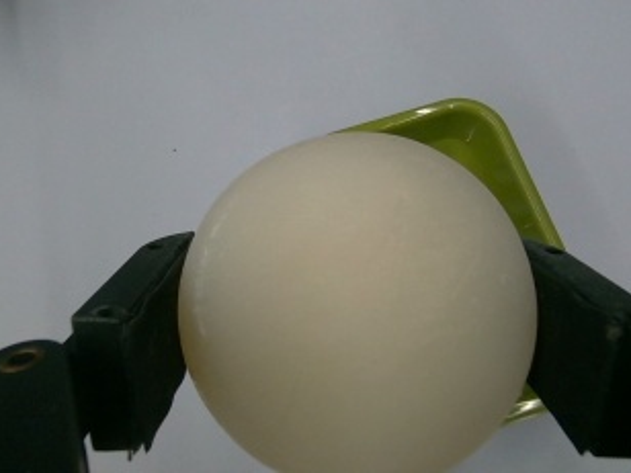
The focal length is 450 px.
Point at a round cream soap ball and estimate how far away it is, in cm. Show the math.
Position in the image: (359, 291)
Edges: (181, 303), (533, 303)
Apparent size = 533 - 181 = 352 px
Actual size: about 6.3 cm
Depth = focal length * actual size / apparent size = 450 * 6.3 / 352 = 8.1 cm
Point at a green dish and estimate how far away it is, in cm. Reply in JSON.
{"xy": [455, 125], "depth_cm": 20.2}
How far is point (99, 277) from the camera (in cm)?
22.1
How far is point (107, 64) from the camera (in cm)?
26.0
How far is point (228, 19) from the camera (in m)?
0.263
